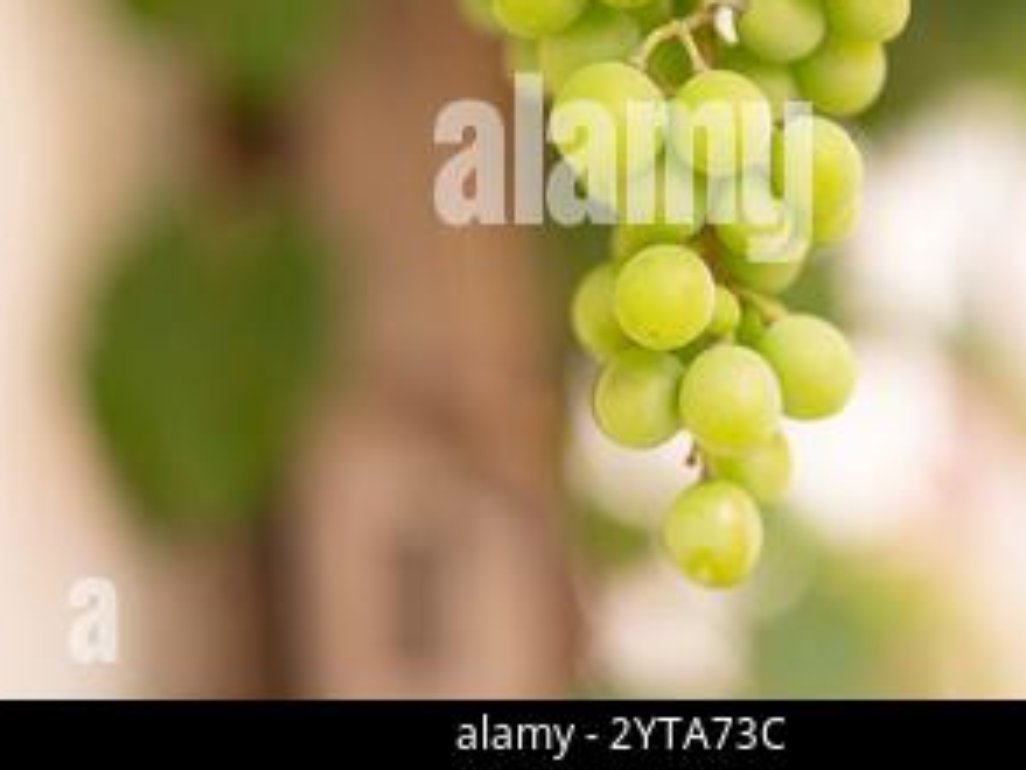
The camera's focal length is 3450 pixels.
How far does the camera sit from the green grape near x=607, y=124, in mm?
Looks like 450 millimetres.

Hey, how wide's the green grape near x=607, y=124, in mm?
Roughly 15 millimetres.

